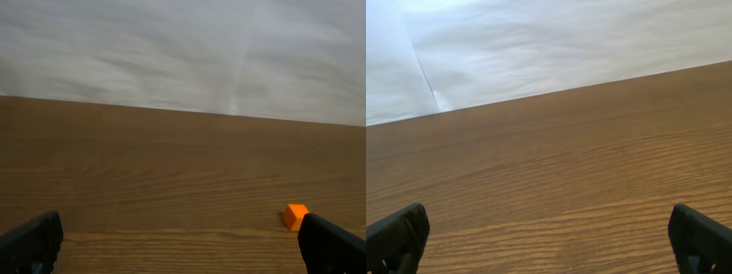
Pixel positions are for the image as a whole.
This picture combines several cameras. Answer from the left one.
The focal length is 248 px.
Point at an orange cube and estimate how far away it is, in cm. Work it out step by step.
Location: (294, 216)
Opposite edges: (287, 227), (300, 204)
Size in the image = sqrt((300 - 287)^2 + (227 - 204)^2) = 26 px
Physical size: about 3.8 cm
Depth = focal length * physical size / size in the image = 248 * 3.8 / 26 = 36.2 cm
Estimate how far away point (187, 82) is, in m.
0.63
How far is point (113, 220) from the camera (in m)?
0.32
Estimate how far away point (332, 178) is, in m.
0.48
